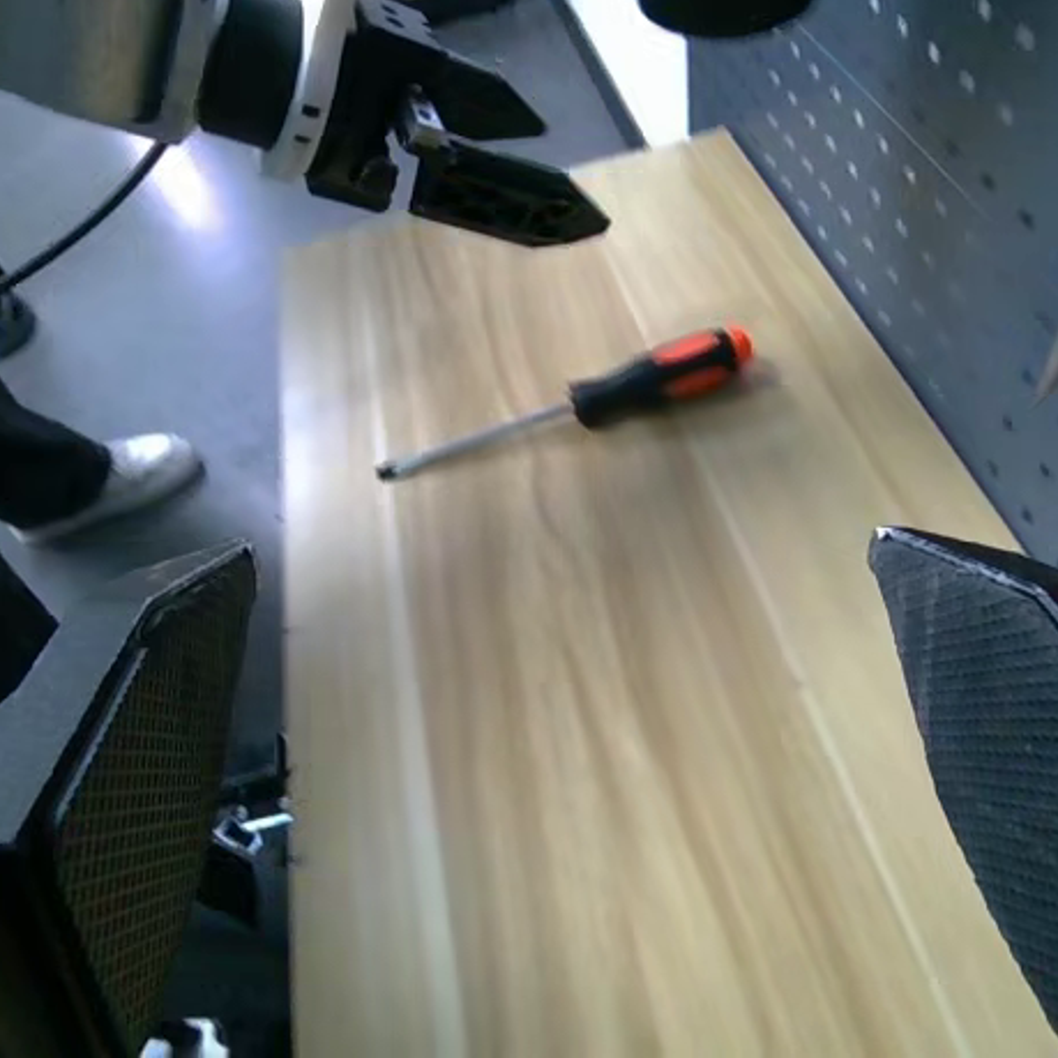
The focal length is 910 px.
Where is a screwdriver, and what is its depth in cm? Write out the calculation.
Position in the image: (688, 367)
Edge pixels: (384, 478), (750, 345)
Size in the image = sqrt((750 - 384)**2 + (478 - 345)**2) = 389 px
Real size ~ 18.0 cm
Distance = focal length * real size / size in the image = 910 * 18.0 / 389 = 42.1 cm
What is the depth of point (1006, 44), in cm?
27.8
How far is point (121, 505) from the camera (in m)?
1.27
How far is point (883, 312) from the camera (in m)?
0.41
